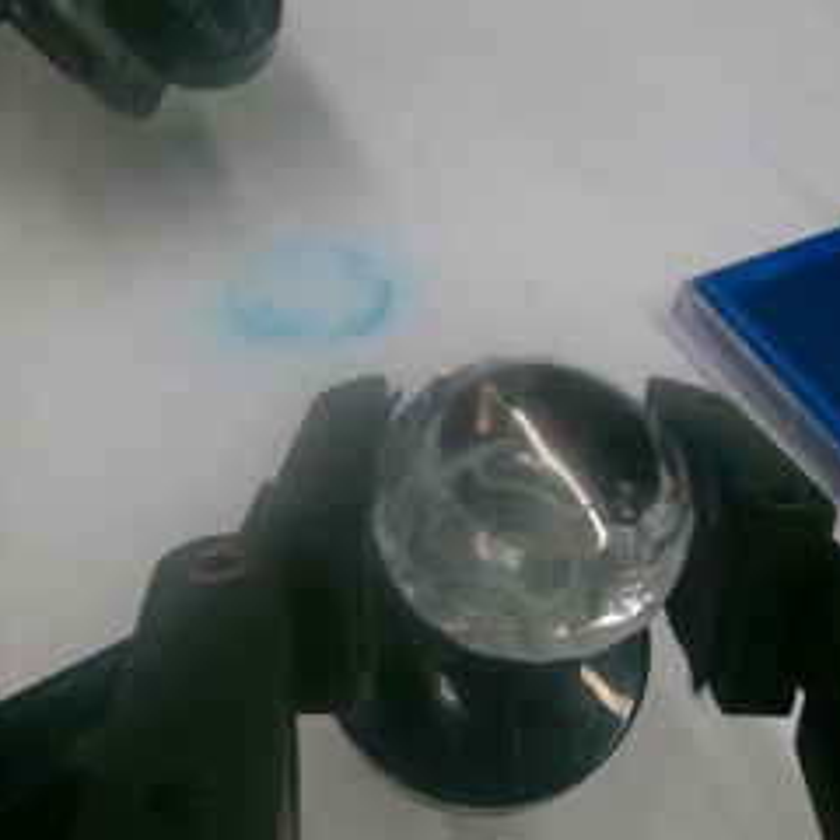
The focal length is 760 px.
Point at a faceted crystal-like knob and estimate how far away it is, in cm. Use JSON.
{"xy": [533, 516], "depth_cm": 8.4}
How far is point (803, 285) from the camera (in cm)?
23.0
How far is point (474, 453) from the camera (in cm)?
8.7
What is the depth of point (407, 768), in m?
0.096
